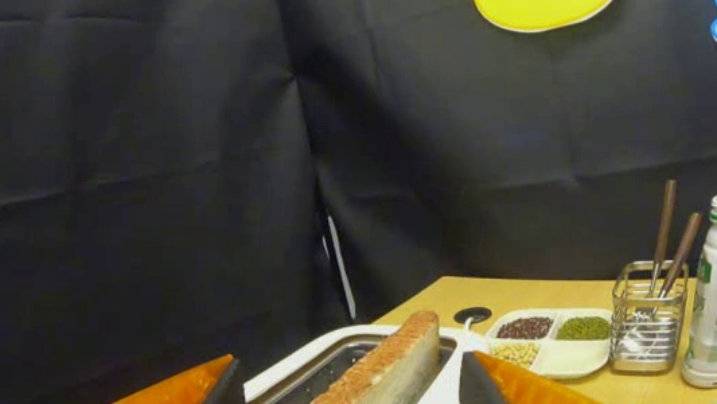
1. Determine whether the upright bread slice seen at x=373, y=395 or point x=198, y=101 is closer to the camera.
the upright bread slice seen at x=373, y=395
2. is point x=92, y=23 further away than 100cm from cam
nope
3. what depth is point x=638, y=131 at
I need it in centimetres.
Its depth is about 58.9cm.
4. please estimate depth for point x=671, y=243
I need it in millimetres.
Somewhere near 576mm.
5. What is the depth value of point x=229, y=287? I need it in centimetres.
Roughly 86.9cm from the viewpoint.
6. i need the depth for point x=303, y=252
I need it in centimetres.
About 101.6cm.
